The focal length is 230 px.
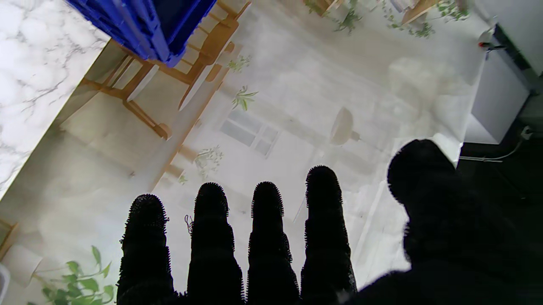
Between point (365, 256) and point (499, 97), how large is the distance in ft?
6.233

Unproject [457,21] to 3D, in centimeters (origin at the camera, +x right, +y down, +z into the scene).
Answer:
(87.4, -61.2, 104.3)

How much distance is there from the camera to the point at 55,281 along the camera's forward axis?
452mm

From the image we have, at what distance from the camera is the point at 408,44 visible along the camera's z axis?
0.895 metres

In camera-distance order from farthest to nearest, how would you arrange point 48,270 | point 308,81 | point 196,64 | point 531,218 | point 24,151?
point 531,218, point 308,81, point 196,64, point 48,270, point 24,151

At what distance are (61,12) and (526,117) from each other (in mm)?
2771

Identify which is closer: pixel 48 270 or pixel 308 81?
pixel 48 270

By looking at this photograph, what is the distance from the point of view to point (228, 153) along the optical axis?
0.627 meters

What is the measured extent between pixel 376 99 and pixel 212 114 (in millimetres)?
544

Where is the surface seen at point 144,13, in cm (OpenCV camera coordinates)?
(-8.4, -9.9, 15.9)

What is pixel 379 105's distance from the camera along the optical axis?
774 mm

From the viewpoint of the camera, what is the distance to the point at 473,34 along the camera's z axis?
1.066 meters

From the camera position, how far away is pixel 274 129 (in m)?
0.660

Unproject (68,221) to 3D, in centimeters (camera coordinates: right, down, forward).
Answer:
(-41.5, 13.9, 48.3)

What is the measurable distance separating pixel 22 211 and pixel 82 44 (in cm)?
36.2

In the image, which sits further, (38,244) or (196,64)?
(196,64)

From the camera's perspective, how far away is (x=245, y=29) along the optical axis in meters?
0.713

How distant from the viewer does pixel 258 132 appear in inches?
25.58

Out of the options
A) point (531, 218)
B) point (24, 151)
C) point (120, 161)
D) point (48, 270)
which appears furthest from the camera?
point (531, 218)

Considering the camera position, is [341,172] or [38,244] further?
[341,172]

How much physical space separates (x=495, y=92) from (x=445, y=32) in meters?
1.107

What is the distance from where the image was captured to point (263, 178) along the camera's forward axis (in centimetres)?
62.8

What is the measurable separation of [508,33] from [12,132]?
2547 mm
